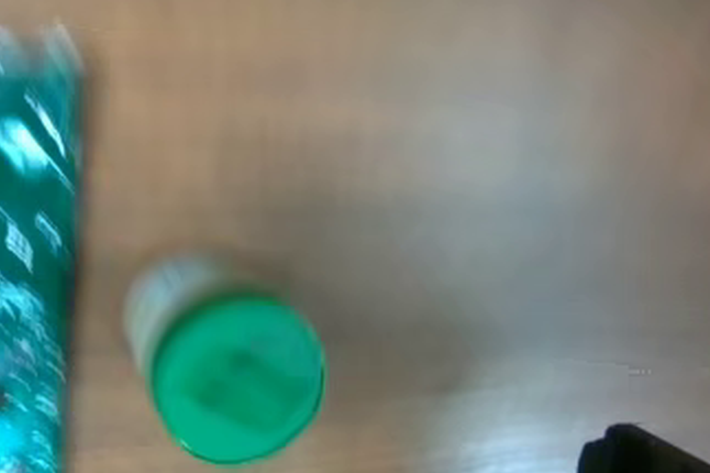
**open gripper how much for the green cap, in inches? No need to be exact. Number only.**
3

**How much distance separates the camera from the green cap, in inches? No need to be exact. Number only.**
11

